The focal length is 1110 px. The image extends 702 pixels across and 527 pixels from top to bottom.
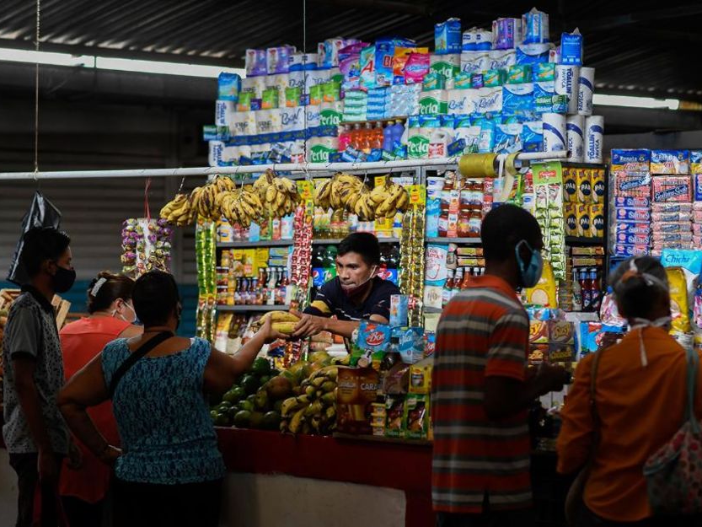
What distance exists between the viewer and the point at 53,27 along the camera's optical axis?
1011 centimetres

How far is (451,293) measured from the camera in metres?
8.11

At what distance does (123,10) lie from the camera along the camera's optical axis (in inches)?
387

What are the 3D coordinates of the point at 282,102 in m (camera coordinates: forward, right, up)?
(9.29, -0.57, 1.35)

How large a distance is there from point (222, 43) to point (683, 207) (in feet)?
16.6

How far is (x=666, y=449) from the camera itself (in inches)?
132

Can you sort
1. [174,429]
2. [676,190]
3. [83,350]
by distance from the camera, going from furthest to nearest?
[676,190] → [83,350] → [174,429]

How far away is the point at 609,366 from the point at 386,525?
185cm

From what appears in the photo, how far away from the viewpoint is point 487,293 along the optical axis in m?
3.61

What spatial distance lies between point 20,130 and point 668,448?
1047 centimetres

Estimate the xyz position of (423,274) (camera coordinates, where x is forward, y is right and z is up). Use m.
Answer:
(8.12, 0.53, -0.08)

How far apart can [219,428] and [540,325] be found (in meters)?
1.73

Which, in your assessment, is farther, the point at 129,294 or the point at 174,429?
the point at 129,294

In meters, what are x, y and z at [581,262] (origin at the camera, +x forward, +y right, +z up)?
(8.10, 1.69, 0.01)

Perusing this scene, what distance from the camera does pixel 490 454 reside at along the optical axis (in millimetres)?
3613

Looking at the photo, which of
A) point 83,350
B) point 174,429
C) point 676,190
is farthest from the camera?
point 676,190

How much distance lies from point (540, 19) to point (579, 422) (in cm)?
502

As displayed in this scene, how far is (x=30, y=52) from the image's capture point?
35.6 feet

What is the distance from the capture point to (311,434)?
17.3ft

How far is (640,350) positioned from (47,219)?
5202 millimetres

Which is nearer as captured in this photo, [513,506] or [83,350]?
[513,506]

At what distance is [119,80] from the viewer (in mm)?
11126
